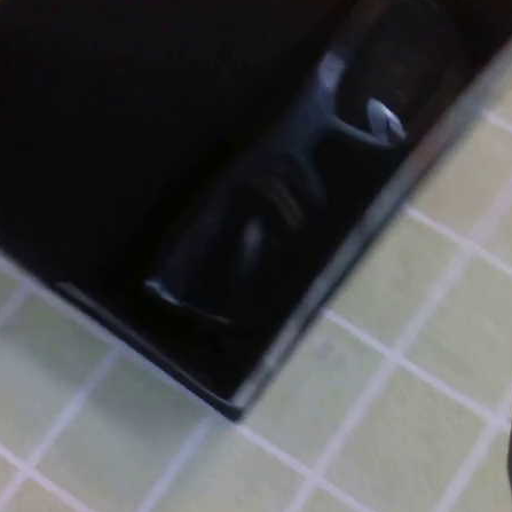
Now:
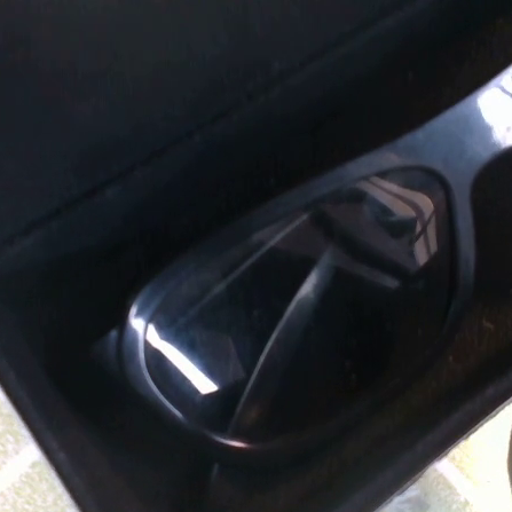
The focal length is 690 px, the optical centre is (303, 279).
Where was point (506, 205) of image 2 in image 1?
[318, 148]
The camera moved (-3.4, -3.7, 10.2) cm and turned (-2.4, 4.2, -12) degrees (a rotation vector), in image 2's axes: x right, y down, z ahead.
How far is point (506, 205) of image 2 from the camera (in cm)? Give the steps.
In image 1: (318, 148)
Lens distortion: small
Corrected for the turn = (318, 148) rotated by (2.4, -4.2, 12) degrees = (298, 119)
Disparity in x = 298 - 506 = -208 px
Pixels from centre = 298 - 303 = -5 px
Depth = (focal length · move right - pixels from centre · move ahead) / disparity = (690 · (-3.4) - (-5) · 10.2) / (-208) = (-2346 - (-51)) / (-208) = -2295 / (-208) = 11.0 cm
